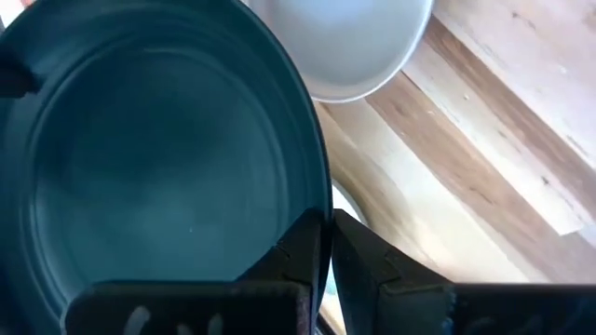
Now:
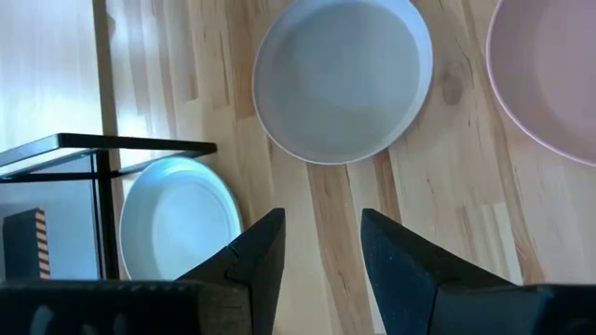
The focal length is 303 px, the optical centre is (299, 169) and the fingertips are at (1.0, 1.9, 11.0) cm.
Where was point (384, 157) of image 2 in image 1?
[437, 29]
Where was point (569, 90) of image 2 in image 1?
out of view
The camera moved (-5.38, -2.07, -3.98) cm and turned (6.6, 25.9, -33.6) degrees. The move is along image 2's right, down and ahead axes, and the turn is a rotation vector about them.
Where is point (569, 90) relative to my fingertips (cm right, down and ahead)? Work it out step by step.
In image 1: out of view, so can't triangulate
Estimated depth ~ 23.9 cm
Right of the camera ~ 21.6 cm
Down from the camera ~ -6.4 cm
From the fingertips = (right, down, depth) - fingertips = (21.6, -6.4, 23.9) - (1.0, 1.9, 11.0) = (20.6, -8.3, 12.9) cm
Would closing now pinch that exact spot? no
